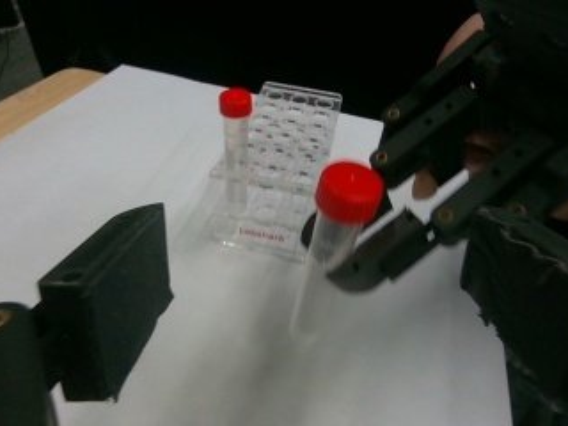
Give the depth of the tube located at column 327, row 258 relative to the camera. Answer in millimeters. approx. 144 mm
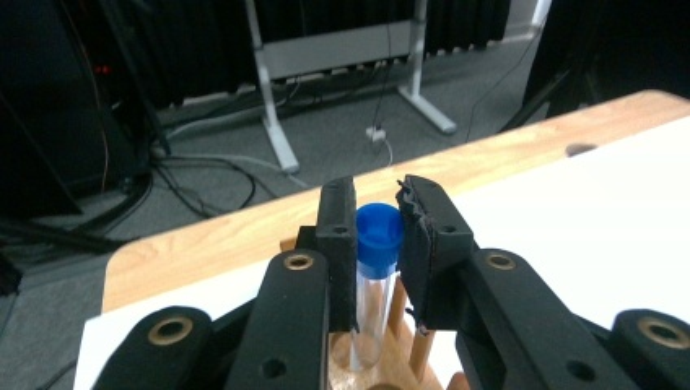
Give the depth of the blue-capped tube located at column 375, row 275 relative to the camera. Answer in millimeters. approx. 98 mm
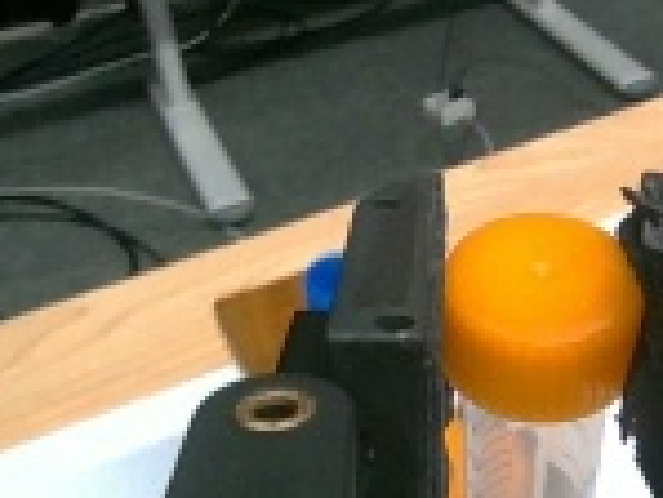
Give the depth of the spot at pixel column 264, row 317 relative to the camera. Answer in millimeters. approx. 262 mm
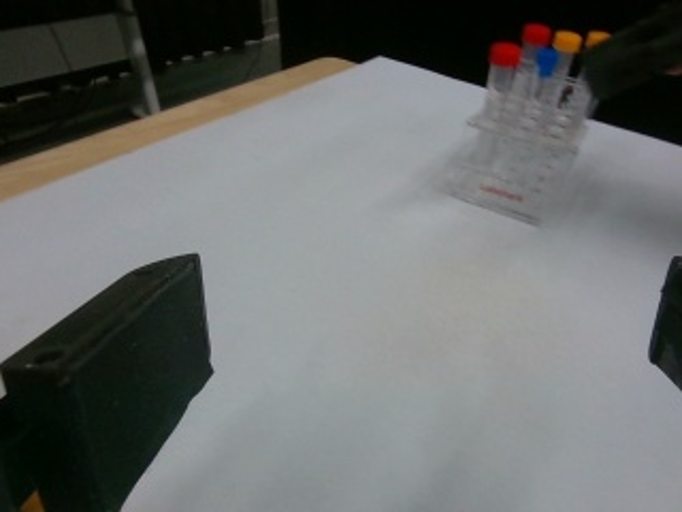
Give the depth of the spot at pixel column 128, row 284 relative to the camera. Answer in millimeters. approx. 79 mm
